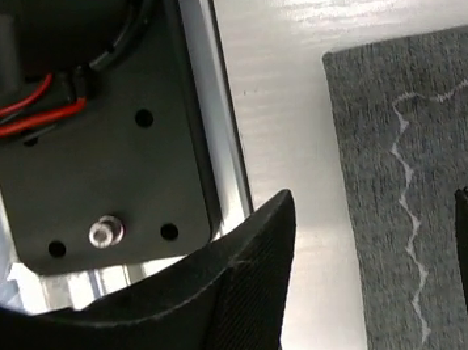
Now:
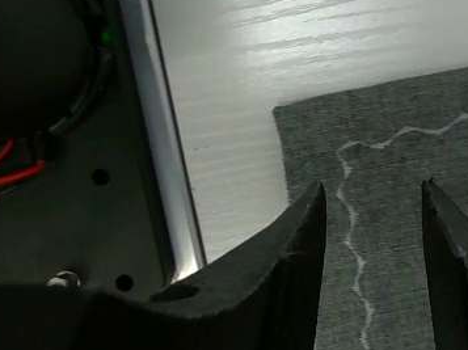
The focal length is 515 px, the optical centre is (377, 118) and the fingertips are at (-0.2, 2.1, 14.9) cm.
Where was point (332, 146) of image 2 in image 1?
[387, 98]
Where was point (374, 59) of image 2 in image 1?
out of view
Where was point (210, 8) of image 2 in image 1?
out of view
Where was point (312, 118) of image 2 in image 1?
[366, 66]
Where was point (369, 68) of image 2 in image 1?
[435, 9]
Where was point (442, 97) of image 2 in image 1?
out of view
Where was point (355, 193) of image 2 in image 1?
[412, 149]
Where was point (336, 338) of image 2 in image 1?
[386, 301]
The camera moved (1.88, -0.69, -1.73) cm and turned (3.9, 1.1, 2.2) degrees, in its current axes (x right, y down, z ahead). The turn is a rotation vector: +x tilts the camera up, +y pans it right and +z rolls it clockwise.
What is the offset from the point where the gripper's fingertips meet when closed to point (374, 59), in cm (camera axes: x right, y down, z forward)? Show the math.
Same point in image 1: out of view, so can't triangulate
Depth by eye ≈ 19.8 cm
Right of the camera = (x − centre x) × depth / focal length = (374 − 377) × 19.8 / 515 = -0.1 cm
Down from the camera = (y − centre y) × depth / focal length = (59 − 118) × 19.8 / 515 = -2.3 cm
Offset = (right, down, depth) − fingertips = (-0.1, -2.3, 19.8) − (-0.2, 2.1, 14.9) = (0.1, -4.4, 4.9) cm
Would closing now pinch that exact spot? no
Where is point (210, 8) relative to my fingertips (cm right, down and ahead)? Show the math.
Same point in image 1: out of view, so can't triangulate
Depth by eye ≈ 19.5 cm
Right of the camera = (x − centre x) × depth / focal length = (210 − 377) × 19.5 / 515 = -6.3 cm
Down from the camera = (y − centre y) × depth / focal length = (8 − 118) × 19.5 / 515 = -4.2 cm
Offset = (right, down, depth) − fingertips = (-6.3, -4.2, 19.5) − (-0.2, 2.1, 14.9) = (-6.1, -6.3, 4.6) cm
Would closing now pinch that exact spot? no
